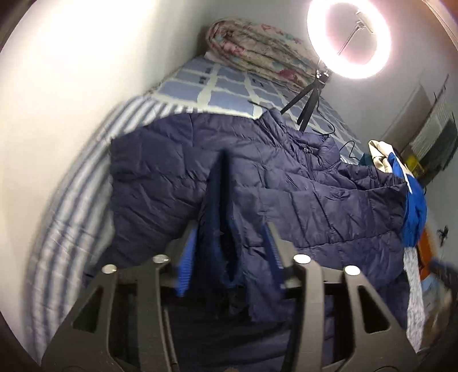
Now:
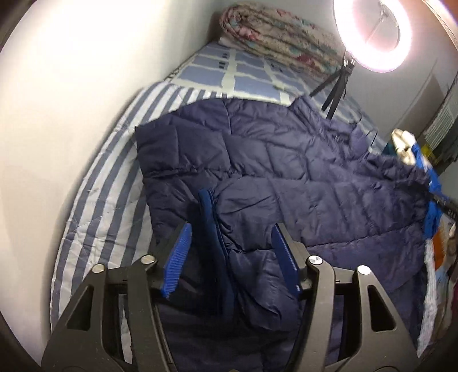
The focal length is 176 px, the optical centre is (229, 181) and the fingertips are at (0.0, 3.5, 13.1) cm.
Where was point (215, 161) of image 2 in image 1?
[172, 168]
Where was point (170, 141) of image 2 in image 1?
[135, 151]
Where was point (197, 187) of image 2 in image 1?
[152, 190]
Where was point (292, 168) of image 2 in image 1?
[247, 176]
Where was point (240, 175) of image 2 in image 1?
[192, 180]
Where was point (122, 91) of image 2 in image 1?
[104, 103]
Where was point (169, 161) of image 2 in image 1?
[131, 168]
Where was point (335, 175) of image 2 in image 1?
[296, 184]
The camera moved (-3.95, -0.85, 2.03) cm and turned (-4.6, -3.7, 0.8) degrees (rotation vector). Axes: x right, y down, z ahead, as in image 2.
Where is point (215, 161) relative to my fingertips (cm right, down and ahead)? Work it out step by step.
Match in image 1: (172, 168)
Lens distortion: too large to triangulate
Depth ≈ 17.7 cm
Right of the camera = (x − centre x) × depth ÷ focal length = (215 − 229) × 17.7 ÷ 176 = -1.4 cm
Down from the camera = (y − centre y) × depth ÷ focal length = (161 − 181) × 17.7 ÷ 176 = -2.0 cm
Offset = (right, down, depth) − fingertips = (-1.4, -2.0, 17.7) − (0.0, 3.5, 13.1) = (-1.4, -5.5, 4.6) cm
Between the fingers? no
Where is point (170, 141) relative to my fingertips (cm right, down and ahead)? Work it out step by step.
Match in image 1: (135, 151)
Lens distortion: too large to triangulate
Depth ≈ 17.8 cm
Right of the camera ≈ -6.3 cm
Down from the camera ≈ -4.2 cm
Offset = (right, down, depth) − fingertips = (-6.3, -4.2, 17.8) − (0.0, 3.5, 13.1) = (-6.3, -7.7, 4.7) cm
Between the fingers? no
